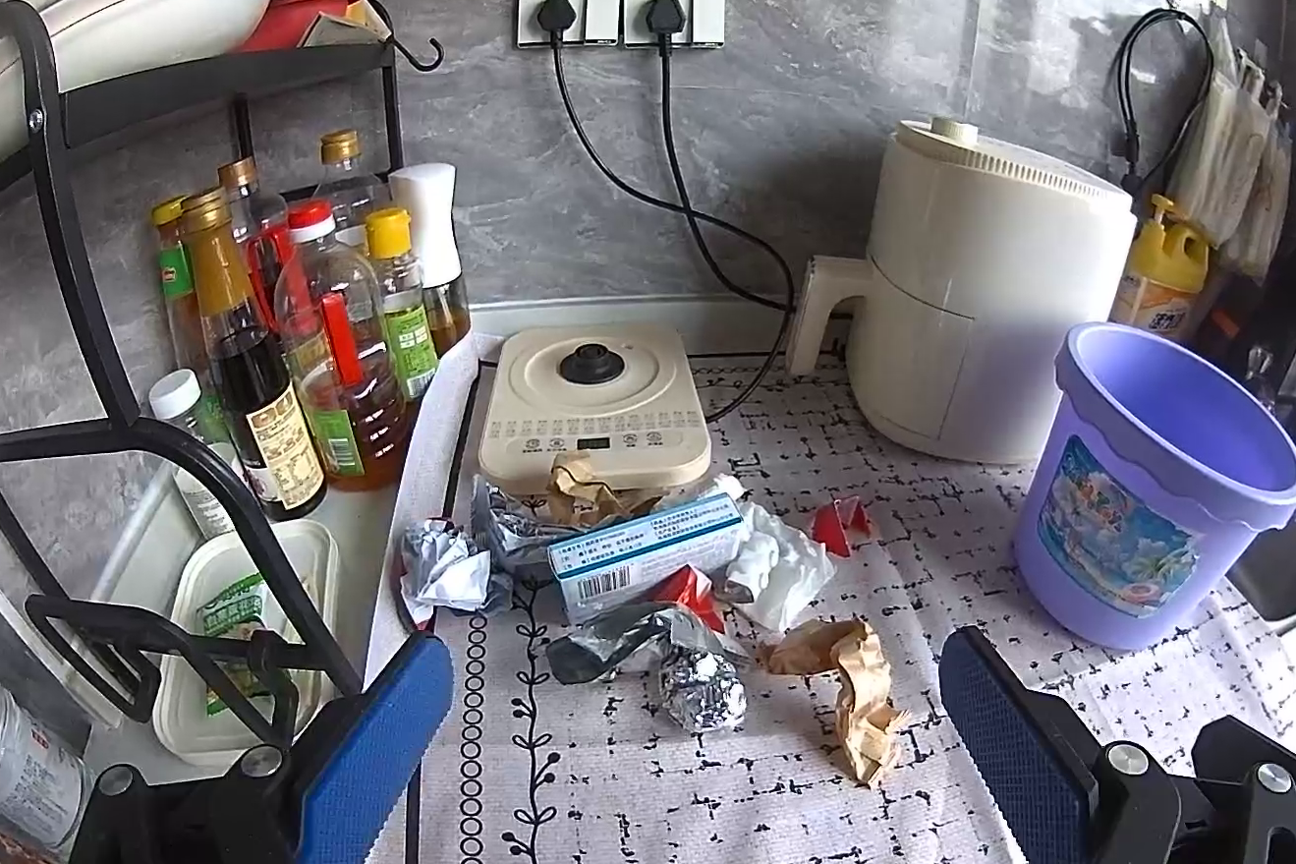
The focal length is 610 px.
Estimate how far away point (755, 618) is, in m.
0.353
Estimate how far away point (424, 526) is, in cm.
33.7
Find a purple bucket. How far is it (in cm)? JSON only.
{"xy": [1159, 472], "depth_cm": 24.0}
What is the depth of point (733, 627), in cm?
35.2
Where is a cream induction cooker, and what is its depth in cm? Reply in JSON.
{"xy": [607, 392], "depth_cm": 48.9}
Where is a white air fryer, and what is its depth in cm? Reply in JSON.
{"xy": [995, 246], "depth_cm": 36.1}
